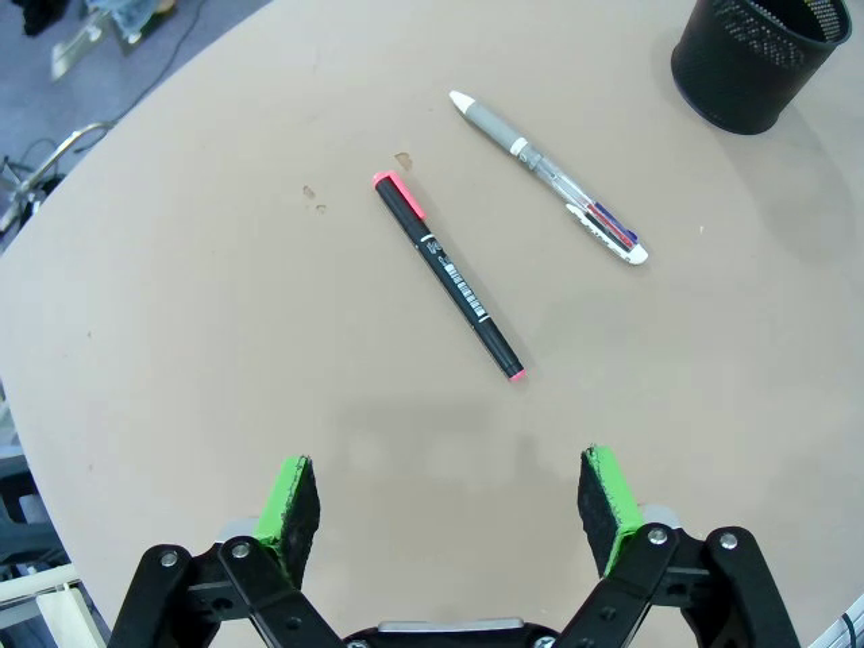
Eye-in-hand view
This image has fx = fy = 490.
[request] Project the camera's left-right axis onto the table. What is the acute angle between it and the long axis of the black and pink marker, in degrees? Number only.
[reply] 57
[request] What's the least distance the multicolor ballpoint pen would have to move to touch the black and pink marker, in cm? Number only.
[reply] 5
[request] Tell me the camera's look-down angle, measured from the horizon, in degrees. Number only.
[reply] 79
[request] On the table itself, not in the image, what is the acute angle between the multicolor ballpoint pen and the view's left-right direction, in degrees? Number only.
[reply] 46
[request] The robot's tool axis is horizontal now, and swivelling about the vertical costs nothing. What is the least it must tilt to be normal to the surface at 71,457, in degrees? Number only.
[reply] 90
